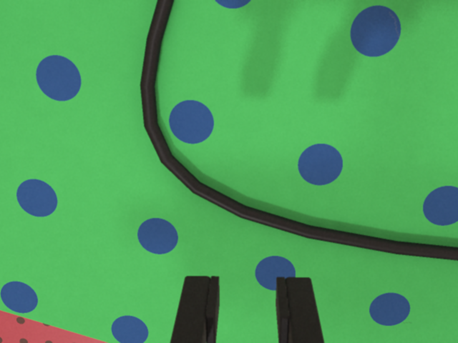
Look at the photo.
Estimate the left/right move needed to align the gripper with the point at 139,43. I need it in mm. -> Left by 40 millimetres
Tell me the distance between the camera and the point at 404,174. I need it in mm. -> About 184 millimetres
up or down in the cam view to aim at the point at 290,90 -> Up
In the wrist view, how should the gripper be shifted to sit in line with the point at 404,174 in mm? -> Right by 60 millimetres / up by 14 millimetres
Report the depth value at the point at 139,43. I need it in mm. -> About 173 millimetres
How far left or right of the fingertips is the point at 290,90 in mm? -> Right by 15 millimetres
